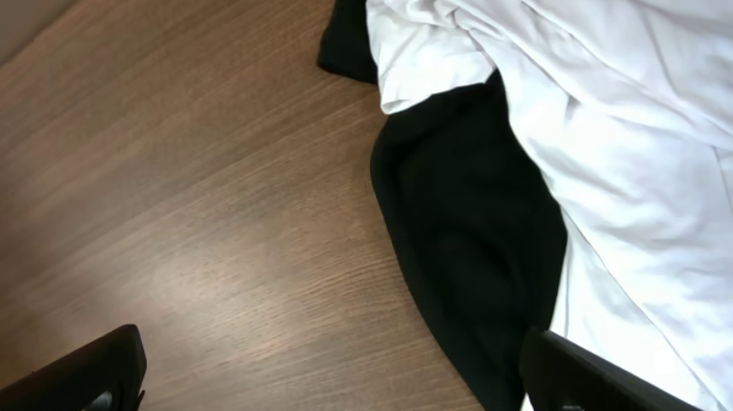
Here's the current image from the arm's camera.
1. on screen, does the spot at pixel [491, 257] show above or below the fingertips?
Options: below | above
above
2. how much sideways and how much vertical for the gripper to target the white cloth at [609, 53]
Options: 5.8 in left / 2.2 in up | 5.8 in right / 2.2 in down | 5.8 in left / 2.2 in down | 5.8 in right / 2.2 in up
5.8 in right / 2.2 in up
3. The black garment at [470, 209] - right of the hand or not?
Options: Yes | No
Yes
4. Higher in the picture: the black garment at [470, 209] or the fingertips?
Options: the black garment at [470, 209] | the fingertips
the black garment at [470, 209]
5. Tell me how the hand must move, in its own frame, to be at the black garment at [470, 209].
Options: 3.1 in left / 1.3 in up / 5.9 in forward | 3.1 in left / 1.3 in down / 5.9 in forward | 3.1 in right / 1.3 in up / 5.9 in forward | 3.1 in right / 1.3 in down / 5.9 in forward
3.1 in right / 1.3 in down / 5.9 in forward
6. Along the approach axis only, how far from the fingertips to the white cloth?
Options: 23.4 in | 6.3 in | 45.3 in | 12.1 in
6.3 in
